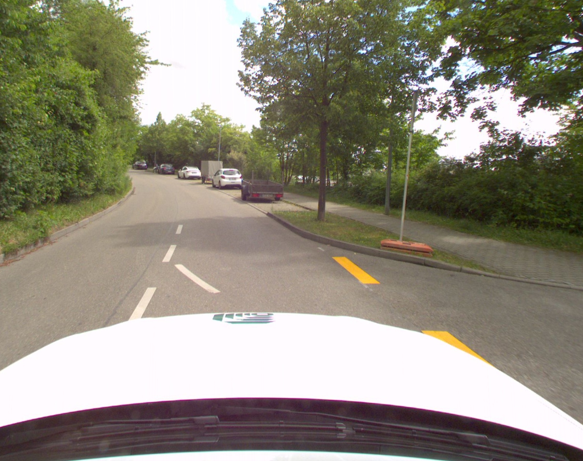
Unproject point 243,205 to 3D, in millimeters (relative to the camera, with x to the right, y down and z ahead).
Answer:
(-2139, -1046, 15865)

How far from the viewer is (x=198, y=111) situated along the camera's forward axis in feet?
164

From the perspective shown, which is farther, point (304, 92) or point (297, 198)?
point (297, 198)

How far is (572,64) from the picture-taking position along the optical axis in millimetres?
8407

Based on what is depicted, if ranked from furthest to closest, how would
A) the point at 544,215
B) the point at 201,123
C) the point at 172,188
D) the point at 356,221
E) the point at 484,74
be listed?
the point at 201,123, the point at 172,188, the point at 484,74, the point at 356,221, the point at 544,215

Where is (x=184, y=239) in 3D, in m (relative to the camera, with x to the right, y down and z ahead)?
(-2.40, 0.21, 8.14)

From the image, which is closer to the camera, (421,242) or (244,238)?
(421,242)

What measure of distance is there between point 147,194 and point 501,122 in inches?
714

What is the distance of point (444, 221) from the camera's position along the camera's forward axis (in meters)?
10.8

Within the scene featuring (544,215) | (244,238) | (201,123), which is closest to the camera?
(244,238)

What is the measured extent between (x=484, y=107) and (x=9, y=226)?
13.6 m

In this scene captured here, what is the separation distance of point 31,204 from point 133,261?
4382mm

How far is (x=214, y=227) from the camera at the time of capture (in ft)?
32.7

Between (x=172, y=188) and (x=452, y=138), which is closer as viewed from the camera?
(x=452, y=138)

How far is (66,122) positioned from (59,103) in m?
2.69

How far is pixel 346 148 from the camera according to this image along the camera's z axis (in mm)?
21774

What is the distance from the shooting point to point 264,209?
14260mm

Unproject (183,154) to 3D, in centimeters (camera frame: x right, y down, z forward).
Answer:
(-1706, -1152, 5536)

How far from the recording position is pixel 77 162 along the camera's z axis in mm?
10353

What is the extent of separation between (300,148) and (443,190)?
43.4 ft

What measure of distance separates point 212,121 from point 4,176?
45800 millimetres

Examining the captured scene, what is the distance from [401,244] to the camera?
7.22 meters

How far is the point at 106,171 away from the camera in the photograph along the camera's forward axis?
13.0m
